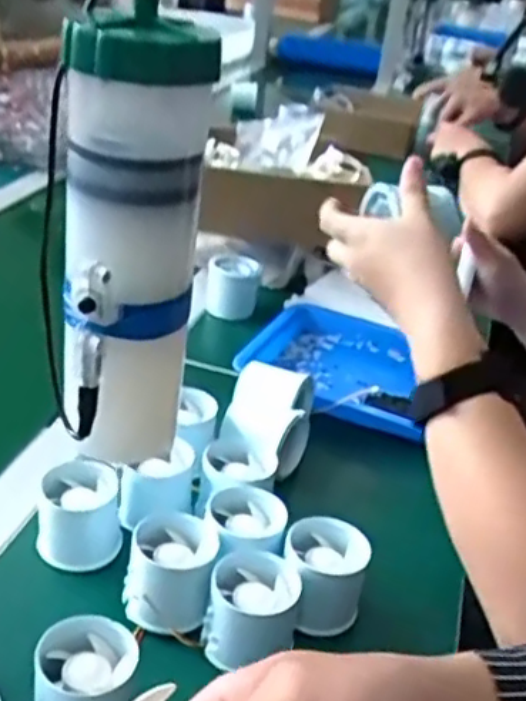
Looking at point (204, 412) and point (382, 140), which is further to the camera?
point (382, 140)

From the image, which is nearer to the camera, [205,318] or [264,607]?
[264,607]

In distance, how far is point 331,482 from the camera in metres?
0.650

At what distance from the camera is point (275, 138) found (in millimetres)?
1049

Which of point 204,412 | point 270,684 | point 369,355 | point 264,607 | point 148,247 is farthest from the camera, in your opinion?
point 369,355

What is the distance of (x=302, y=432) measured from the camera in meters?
0.636

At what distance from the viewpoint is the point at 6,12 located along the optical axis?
1985mm

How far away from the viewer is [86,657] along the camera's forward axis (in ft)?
1.353

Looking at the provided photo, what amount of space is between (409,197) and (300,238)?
1.212 feet

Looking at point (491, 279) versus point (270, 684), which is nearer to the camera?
point (270, 684)

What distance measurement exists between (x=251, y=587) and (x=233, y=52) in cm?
240.4

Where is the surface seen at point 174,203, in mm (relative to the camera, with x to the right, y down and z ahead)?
(-36, -59, 330)

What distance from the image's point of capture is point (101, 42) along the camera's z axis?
28.9 centimetres

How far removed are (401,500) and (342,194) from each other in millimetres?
394

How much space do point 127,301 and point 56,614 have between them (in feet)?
0.946

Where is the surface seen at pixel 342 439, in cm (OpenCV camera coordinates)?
(7.0, 7.8, 71.0)

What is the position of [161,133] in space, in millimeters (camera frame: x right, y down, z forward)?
(-38, -80, 307)

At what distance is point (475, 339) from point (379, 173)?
3.345 feet

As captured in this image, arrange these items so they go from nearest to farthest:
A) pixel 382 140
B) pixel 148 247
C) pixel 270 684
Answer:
pixel 270 684 → pixel 148 247 → pixel 382 140

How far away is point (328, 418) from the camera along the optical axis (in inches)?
28.34

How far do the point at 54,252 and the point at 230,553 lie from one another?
218 millimetres

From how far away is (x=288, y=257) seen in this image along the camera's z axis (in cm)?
96.8

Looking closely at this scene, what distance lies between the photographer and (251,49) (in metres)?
2.579
